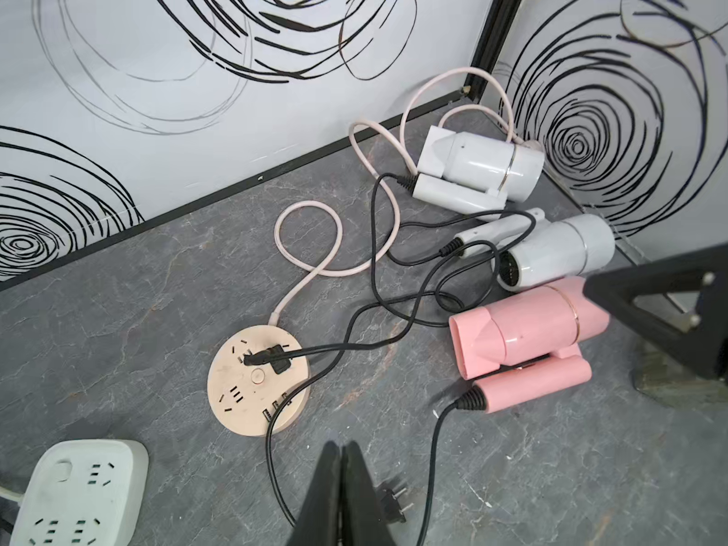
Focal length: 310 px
On which side should I place a label so it sits over the round beige plastic socket hub, right or left?
left
To put the round beige plastic socket hub dead centre, is aiming the camera a bit more to the left the correct fix?
yes
Where would you grab the white power strip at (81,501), its right or left side, to pull it out toward the nearest side edge of the image?
left
Should a rope on the white power strip be pulled rightwards to centre it in the frame?
yes
